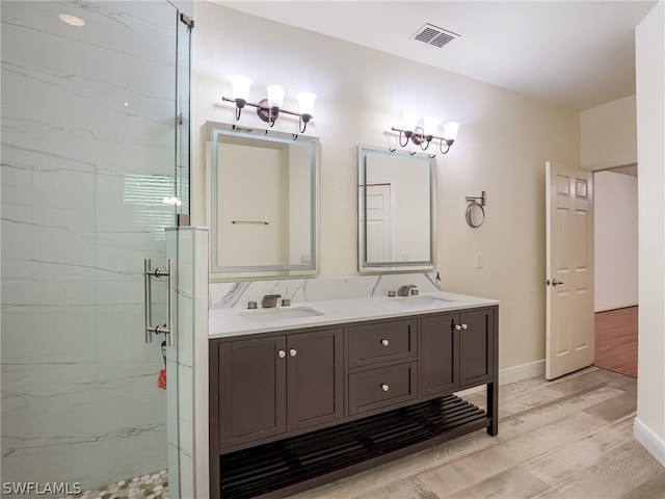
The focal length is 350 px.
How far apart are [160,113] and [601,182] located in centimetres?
687

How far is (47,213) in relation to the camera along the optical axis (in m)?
1.43

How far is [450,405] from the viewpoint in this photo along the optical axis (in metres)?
2.38

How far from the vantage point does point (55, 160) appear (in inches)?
56.8

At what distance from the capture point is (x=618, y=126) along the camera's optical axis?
10.8 ft

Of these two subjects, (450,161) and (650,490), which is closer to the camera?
(650,490)

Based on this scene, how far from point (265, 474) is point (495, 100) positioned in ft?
10.7

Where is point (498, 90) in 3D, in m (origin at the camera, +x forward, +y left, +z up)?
(3.06, -1.47, 1.40)

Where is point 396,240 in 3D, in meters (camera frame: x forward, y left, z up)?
(2.56, -0.47, 0.07)

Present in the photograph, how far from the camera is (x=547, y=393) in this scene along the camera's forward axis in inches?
113

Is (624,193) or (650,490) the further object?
(624,193)

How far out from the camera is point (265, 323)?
1.62m

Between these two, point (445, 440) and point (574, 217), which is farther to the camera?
point (574, 217)

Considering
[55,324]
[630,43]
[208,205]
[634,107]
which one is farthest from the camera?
[634,107]

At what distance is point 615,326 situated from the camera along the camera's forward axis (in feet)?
16.2

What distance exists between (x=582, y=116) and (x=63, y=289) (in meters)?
4.57

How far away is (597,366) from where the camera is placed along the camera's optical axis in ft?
11.5

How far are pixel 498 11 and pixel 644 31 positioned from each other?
950 mm

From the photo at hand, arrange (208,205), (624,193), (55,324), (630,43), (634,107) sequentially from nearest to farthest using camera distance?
1. (55,324)
2. (208,205)
3. (630,43)
4. (634,107)
5. (624,193)

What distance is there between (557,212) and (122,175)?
3.43 m

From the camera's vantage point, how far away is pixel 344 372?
175 centimetres

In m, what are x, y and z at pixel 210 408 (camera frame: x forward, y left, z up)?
(1.47, 0.52, -0.67)

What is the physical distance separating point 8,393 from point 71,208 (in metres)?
0.78
